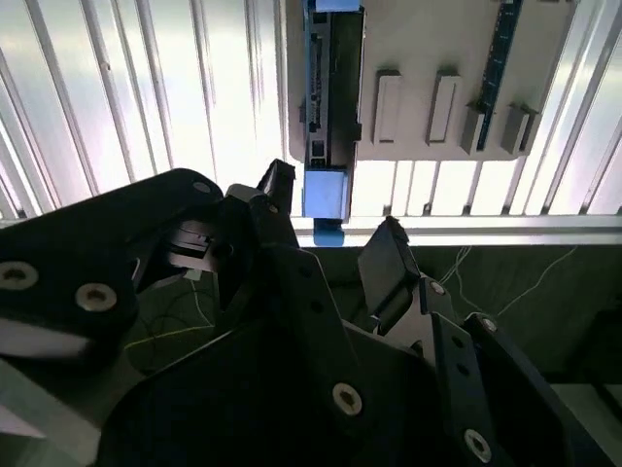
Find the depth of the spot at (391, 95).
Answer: I'd say 30.4 cm.
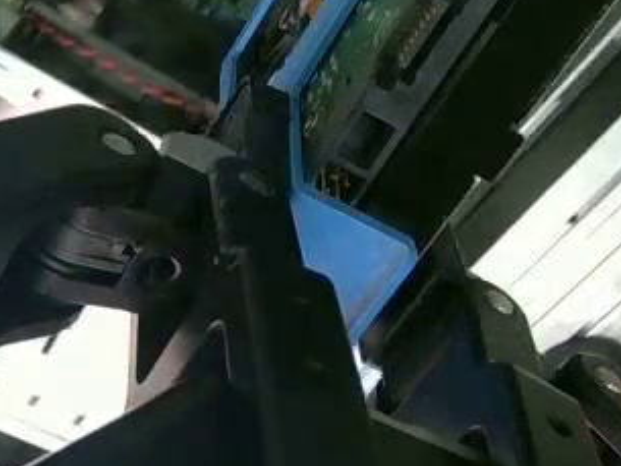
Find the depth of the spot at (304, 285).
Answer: I'd say 9.6 cm.
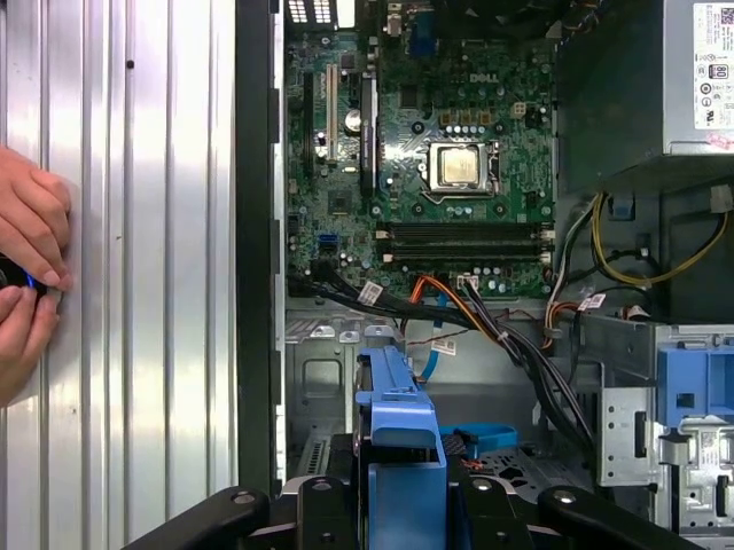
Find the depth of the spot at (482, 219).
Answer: I'd say 42.2 cm.
